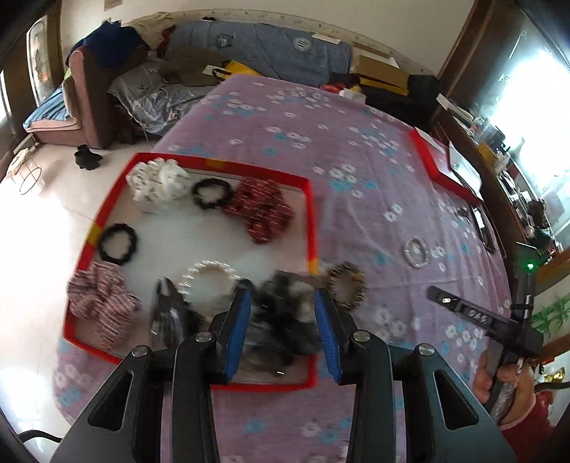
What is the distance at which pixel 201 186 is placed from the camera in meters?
0.272

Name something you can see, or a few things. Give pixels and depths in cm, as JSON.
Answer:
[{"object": "dark patterned scrunchie", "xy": [285, 321], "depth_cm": 18.2}, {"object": "red-rimmed tray", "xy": [310, 214], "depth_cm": 28.0}]

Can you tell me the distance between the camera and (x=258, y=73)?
3.689ft

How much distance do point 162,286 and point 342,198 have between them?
282mm

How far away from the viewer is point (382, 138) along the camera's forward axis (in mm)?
493

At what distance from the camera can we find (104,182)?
108.3 cm

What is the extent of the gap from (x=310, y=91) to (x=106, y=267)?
63.7 cm

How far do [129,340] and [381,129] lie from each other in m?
0.700

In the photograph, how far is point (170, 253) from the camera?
21.9cm

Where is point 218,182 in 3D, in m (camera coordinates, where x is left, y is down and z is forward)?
(0.086, -0.073, 0.276)

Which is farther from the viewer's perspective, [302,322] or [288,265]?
[288,265]

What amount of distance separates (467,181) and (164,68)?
1.882m

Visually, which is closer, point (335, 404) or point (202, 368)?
point (202, 368)

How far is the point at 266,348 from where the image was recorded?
0.532ft

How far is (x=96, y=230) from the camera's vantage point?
0.615 ft

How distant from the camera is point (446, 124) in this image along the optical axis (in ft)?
2.863

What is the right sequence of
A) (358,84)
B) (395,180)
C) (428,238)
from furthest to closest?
(358,84) → (395,180) → (428,238)

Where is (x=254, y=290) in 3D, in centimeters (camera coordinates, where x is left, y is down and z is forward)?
(2.5, 4.6, 18.9)
